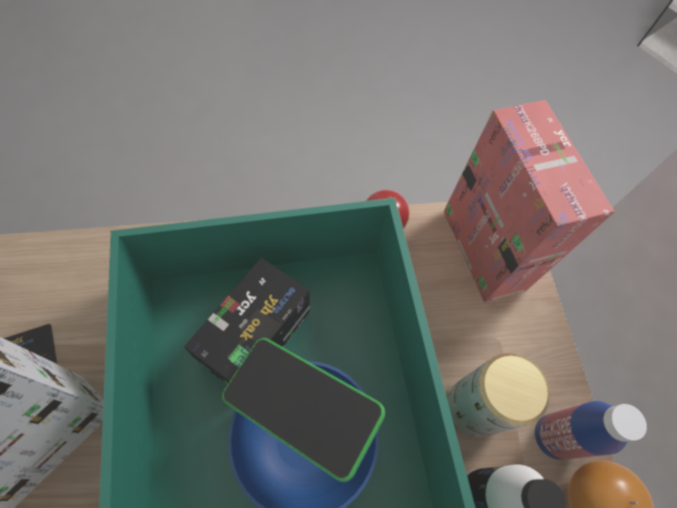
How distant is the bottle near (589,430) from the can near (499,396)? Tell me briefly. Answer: The distance is about 92 mm.
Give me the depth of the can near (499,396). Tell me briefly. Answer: Maybe 433 mm.
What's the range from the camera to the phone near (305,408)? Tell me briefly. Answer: 429 mm, roughly.
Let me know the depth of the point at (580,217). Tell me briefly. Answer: The camera is 431 mm from the point at (580,217).
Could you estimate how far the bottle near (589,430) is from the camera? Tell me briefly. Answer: 440 mm from the camera.
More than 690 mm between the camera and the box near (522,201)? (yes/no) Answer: no
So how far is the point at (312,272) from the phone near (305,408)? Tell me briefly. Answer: About 212 mm.
